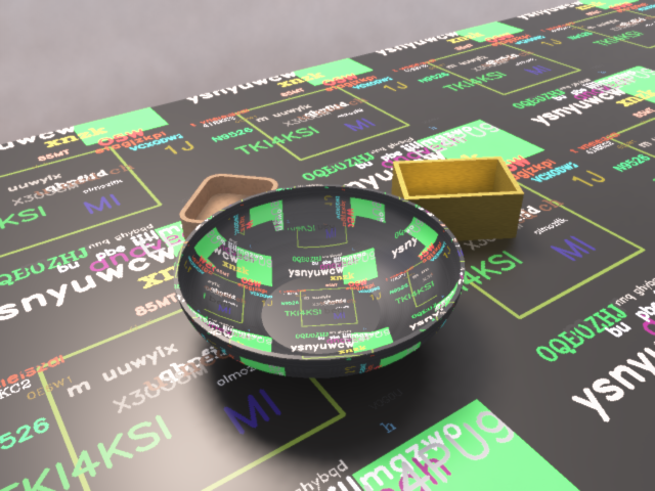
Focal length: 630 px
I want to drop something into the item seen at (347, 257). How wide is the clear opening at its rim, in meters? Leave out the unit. 0.159
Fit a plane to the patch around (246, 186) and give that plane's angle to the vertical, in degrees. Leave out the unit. 0
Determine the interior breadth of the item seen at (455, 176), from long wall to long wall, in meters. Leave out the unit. 0.048
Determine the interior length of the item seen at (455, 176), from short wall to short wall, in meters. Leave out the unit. 0.075
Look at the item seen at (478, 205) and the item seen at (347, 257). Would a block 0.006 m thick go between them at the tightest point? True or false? True.
